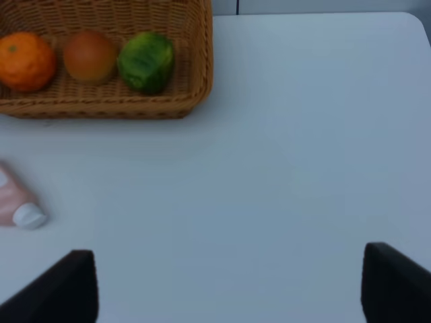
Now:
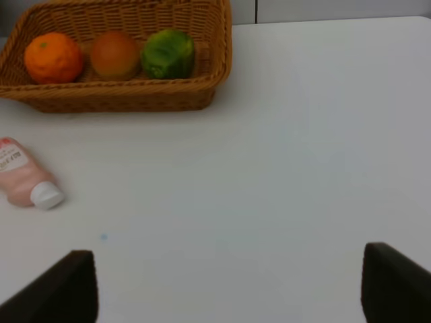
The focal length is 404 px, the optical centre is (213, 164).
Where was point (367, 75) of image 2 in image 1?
[346, 81]
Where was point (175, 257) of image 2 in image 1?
[159, 281]
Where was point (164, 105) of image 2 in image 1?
[144, 115]
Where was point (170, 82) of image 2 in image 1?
[150, 100]
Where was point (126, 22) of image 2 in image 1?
[99, 15]
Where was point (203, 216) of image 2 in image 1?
[185, 237]
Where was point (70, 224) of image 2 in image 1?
[55, 245]
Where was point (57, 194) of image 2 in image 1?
[40, 216]
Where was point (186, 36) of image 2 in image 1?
[165, 39]
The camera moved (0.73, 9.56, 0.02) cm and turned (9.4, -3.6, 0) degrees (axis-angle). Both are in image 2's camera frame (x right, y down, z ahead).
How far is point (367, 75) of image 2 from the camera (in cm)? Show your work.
In image 1: (346, 81)
Lens distortion: small
Without the rotation = (346, 81) rotated by (-9.4, 3.6, 0) degrees = (372, 147)
Shift in y = 147 − 75 = 72 px
Pixels from centre = 147 − 164 = -17 px
Depth = (focal length × move down − pixels from centre × move ahead) ÷ shift = (404 × 9.56 − (-17) × 0.02) ÷ 72 = (3862.24 − (-0.34)) ÷ 72 = 3862.58 ÷ 72 = 53.6 cm
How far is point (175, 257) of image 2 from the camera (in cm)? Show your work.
In image 1: (159, 281)
Lens distortion: small
Without the rotation = (159, 281) rotated by (-9.4, 3.6, 0) degrees = (182, 356)
Shift in y = 356 − 257 = 99 px
Pixels from centre = 356 − 164 = 192 px
Depth = (focal length × move down − pixels from centre × move ahead) ÷ shift = (404 × 9.56 − 192 × 0.02) ÷ 99 = (3862.24 − 3.84) ÷ 99 = 3858.4 ÷ 99 = 39.0 cm
